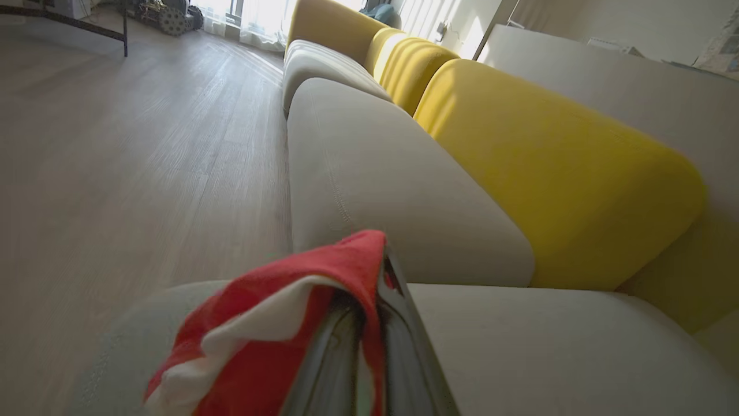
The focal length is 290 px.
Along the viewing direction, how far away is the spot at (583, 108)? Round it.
79 cm
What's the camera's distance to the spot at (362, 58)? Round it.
247 cm
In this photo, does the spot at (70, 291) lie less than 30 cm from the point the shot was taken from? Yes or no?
no
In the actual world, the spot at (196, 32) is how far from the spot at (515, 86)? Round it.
319 cm
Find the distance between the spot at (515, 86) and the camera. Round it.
98 cm
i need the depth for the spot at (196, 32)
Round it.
282 cm
